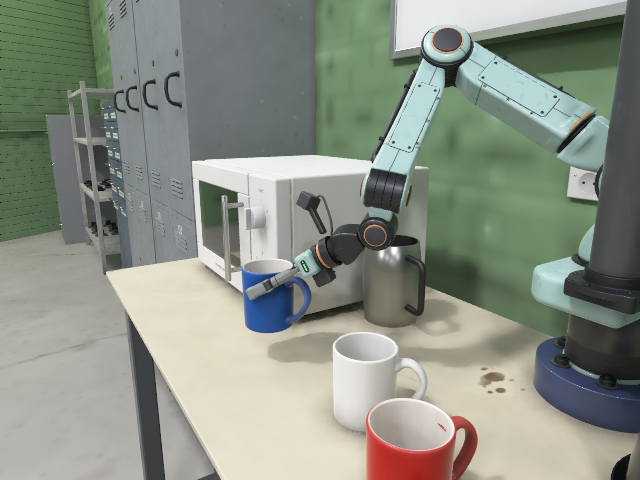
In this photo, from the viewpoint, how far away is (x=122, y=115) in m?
2.252

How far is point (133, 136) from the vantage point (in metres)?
2.094

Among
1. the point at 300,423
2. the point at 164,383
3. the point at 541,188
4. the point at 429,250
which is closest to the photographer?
the point at 300,423

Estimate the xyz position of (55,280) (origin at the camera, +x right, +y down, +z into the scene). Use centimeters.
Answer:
(-215.2, 33.0, 379.1)

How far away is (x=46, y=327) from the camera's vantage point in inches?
114.88

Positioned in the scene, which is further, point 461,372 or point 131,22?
point 131,22

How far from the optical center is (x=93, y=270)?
159.28 inches

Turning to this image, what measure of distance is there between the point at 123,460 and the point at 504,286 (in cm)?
154.8

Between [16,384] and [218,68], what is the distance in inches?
75.31

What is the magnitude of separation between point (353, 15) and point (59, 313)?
280.4cm

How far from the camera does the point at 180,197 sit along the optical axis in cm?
155.0

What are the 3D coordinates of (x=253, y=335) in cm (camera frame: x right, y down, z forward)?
(-11.6, 16.6, 81.1)

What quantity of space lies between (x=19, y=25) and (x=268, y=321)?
5.775 meters

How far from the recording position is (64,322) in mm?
2990

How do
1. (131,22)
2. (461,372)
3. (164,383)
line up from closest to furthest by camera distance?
1. (461,372)
2. (131,22)
3. (164,383)

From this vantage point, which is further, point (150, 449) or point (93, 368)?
point (93, 368)

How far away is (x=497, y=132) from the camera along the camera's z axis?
100.7 centimetres

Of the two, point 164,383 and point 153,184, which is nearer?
point 153,184

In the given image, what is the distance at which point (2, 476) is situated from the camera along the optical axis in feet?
5.534

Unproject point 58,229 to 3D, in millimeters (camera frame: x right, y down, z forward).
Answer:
(-3123, -125, 5563)

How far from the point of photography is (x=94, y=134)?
15.855 ft

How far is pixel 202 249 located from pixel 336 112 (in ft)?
2.141

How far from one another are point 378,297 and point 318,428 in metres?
0.315
